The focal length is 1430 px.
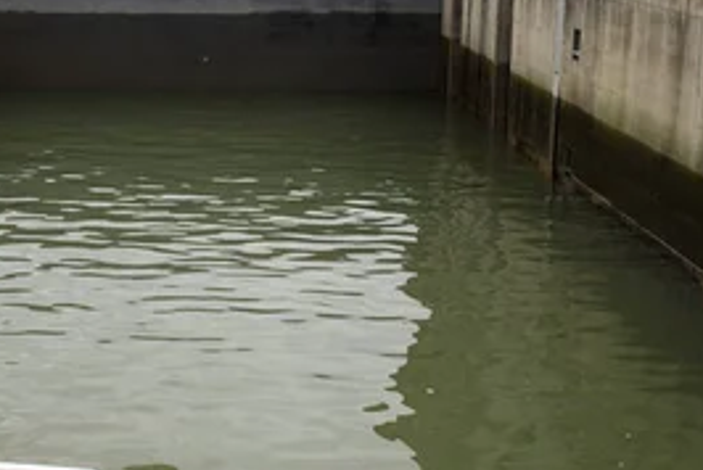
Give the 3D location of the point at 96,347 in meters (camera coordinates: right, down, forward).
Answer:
(-2.11, 0.93, 11.76)

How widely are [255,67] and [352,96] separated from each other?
8.03 ft

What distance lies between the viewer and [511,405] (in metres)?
11.0

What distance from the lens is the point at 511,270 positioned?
15.1m

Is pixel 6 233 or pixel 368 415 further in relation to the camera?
pixel 6 233

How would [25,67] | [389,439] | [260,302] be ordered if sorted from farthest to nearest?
1. [25,67]
2. [260,302]
3. [389,439]

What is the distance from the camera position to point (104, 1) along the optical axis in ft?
97.0

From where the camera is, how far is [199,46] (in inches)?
1174

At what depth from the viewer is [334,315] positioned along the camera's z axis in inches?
512

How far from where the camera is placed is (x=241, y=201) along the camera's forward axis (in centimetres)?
1792

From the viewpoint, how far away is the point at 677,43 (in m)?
16.1

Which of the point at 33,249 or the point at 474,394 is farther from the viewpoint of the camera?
the point at 33,249

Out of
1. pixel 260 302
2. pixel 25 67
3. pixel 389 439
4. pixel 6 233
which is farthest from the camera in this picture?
pixel 25 67

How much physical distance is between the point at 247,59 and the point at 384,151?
847 cm

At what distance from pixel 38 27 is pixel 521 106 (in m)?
11.2

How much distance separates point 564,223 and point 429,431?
24.4 feet

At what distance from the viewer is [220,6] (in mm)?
29982

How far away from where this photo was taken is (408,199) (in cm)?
1860

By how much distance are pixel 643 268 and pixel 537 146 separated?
677cm

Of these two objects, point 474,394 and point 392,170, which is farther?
point 392,170

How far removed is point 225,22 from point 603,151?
521 inches

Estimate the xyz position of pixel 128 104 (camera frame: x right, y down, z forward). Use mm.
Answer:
(-4191, -2458, 26605)

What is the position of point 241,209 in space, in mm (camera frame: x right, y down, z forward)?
(-1338, -306, 17421)
